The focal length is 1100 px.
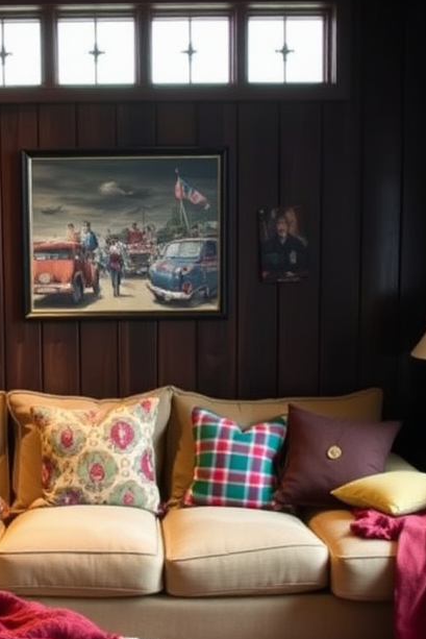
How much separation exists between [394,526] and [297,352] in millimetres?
1133

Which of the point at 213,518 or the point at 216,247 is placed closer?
the point at 213,518

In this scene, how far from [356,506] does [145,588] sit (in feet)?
2.74

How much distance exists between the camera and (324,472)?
4.06m

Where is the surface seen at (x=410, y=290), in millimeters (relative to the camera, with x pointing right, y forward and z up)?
(812, 4675, 115)

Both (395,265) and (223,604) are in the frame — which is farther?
(395,265)

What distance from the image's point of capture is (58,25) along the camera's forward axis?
4.51 meters

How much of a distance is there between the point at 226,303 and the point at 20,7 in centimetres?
145

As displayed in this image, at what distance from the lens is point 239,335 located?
460cm

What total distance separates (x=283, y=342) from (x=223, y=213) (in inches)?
23.1

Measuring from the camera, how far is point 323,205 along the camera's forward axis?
4.62 m

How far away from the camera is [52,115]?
4.50 metres

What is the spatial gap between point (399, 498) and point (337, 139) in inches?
62.5

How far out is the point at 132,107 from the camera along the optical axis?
4.53 meters

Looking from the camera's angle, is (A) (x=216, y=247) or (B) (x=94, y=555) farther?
(A) (x=216, y=247)

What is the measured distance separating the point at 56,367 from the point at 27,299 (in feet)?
1.00

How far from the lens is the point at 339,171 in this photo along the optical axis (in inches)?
182

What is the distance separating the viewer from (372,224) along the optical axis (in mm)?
4643

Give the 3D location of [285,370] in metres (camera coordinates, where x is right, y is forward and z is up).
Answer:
(0.30, 4.63, -0.22)

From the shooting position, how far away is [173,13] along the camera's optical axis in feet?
15.0

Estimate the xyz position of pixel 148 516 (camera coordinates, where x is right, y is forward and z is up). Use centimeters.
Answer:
(-23, 394, -71)
